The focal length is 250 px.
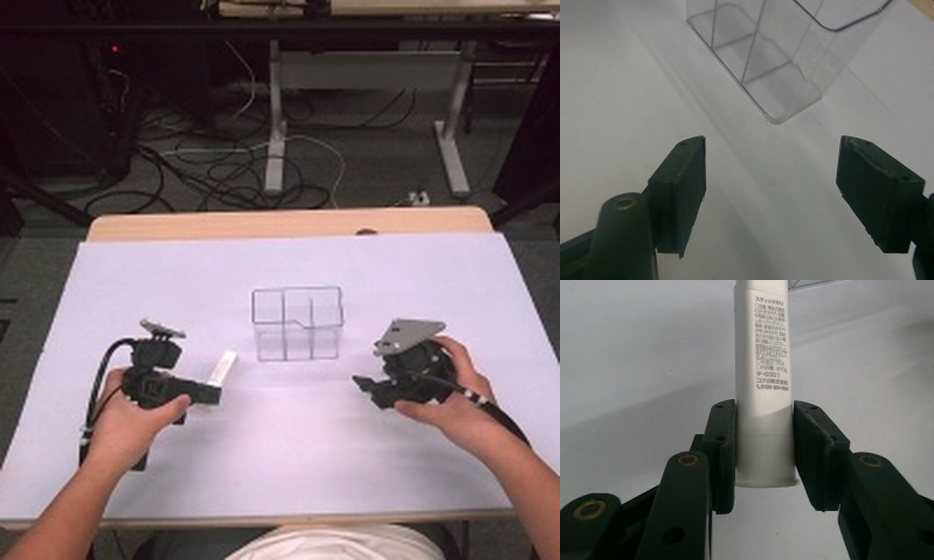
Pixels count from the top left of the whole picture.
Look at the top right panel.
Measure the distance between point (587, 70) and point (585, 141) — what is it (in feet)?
0.19

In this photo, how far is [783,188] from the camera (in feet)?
0.56

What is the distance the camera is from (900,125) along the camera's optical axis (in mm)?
219

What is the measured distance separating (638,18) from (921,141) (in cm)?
26.4

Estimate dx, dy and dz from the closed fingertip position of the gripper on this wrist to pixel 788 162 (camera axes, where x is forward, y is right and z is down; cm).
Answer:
(6.9, 2.0, 1.0)

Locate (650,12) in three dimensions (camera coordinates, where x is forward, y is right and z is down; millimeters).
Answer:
(222, -85, -112)

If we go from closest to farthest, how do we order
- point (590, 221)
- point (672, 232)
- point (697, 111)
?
point (672, 232), point (590, 221), point (697, 111)

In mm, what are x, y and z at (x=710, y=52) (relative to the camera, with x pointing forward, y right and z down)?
(214, -31, -74)

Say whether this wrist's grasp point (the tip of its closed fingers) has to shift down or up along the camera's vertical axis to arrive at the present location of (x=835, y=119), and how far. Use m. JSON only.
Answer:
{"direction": "up", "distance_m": 0.023}

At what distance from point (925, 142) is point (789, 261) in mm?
160

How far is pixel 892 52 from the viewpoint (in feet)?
0.88

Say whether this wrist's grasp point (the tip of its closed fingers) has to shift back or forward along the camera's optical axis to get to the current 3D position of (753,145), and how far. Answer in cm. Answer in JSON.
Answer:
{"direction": "forward", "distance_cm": 6.9}

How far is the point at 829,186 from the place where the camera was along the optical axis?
0.18 meters

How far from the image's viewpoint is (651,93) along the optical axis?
0.18 meters

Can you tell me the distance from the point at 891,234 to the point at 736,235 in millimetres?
98

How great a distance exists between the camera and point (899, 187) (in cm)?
6.8

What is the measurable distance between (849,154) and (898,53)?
0.24 meters

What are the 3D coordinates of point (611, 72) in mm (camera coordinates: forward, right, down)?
(185, -99, -49)

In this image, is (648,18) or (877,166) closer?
(877,166)

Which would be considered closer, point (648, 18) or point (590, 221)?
point (590, 221)

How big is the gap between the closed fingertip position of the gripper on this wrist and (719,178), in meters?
0.06

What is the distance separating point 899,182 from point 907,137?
0.575ft

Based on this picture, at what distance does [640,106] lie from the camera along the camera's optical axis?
0.582 feet

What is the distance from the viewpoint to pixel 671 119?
17.8cm

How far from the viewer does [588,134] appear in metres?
0.16

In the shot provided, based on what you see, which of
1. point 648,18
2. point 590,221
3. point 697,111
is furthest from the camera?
point 648,18
